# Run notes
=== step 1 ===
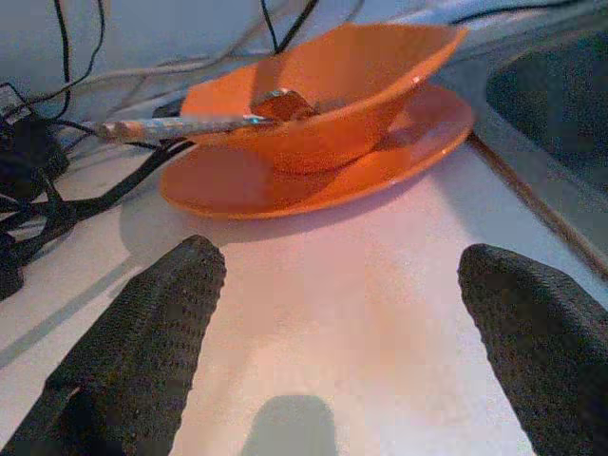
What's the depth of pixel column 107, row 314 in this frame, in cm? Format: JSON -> {"answer_cm": 6.8}
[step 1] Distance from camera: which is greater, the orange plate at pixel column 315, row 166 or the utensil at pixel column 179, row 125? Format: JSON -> {"answer": "orange plate"}
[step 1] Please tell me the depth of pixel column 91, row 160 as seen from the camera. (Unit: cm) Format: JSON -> {"answer_cm": 45.1}
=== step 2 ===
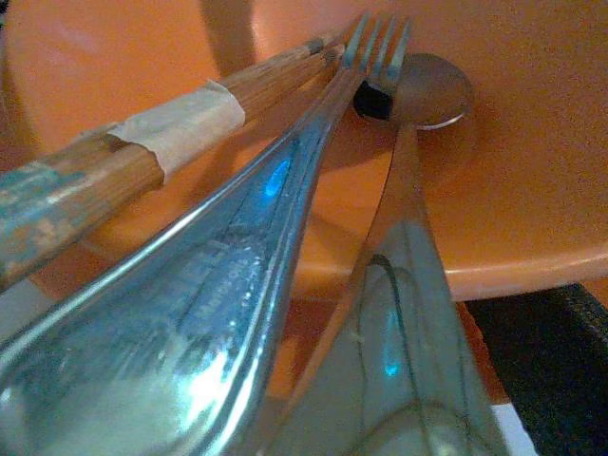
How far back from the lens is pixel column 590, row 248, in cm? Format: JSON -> {"answer_cm": 7.0}
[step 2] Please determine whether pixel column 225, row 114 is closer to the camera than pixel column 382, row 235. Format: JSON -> {"answer": false}
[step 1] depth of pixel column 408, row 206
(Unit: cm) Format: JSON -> {"answer_cm": 21.8}
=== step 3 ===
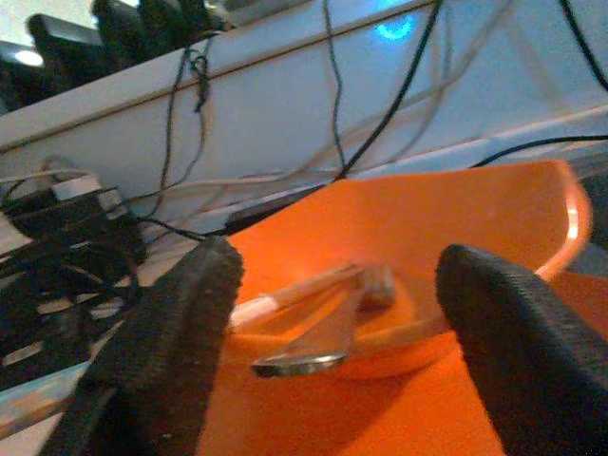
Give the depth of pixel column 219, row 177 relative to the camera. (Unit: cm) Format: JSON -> {"answer_cm": 50.4}
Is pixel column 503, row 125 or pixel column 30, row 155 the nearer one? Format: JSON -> {"answer": "pixel column 503, row 125"}
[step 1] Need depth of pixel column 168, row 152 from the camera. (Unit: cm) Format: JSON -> {"answer_cm": 35.1}
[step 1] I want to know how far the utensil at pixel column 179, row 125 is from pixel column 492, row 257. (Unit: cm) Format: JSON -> {"answer_cm": 12.6}
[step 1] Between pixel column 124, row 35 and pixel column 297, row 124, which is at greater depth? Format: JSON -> {"answer": "pixel column 124, row 35"}
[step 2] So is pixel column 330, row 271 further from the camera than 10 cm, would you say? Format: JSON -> {"answer": false}
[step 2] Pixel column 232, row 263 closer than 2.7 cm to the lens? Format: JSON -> {"answer": false}
